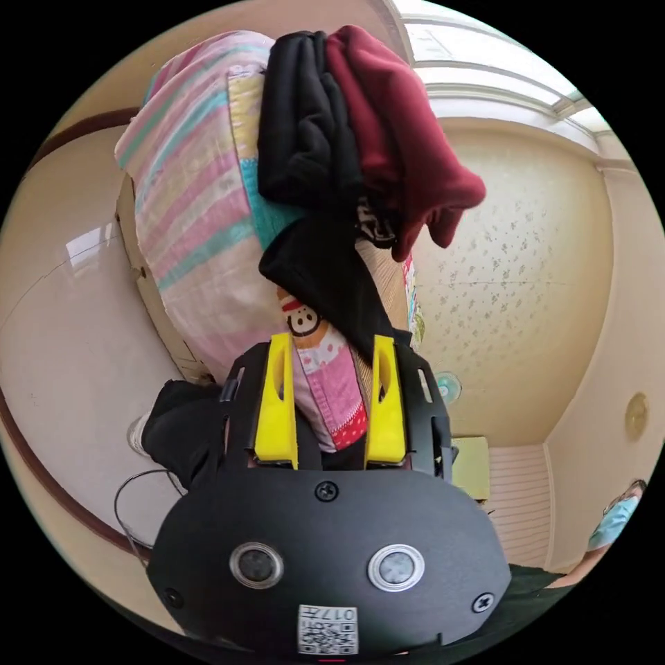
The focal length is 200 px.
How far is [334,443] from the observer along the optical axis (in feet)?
1.223

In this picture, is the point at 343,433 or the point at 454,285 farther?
the point at 454,285

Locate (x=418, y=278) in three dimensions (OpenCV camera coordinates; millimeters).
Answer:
(851, -628, 1823)

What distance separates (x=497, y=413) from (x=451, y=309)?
6.075 ft

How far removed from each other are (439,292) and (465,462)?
8.095 ft

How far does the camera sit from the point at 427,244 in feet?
5.338

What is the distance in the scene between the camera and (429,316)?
1972 millimetres

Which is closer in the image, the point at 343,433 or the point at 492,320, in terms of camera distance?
the point at 343,433

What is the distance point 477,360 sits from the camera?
196.2 centimetres

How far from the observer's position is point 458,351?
2.016 metres

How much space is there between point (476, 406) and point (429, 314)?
160.2 cm

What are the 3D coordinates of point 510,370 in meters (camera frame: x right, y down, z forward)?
(2.164, 0.368, 1.824)

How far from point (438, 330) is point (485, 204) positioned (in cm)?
139.9

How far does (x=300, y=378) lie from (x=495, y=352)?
245.3 cm

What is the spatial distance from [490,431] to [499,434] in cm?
22.0

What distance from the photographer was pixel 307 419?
13.78 inches

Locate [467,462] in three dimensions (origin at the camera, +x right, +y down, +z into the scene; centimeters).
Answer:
(195.6, 179.8, 216.7)

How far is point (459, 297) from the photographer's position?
174.1 centimetres

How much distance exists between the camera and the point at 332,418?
33.4 cm

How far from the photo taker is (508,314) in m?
1.575
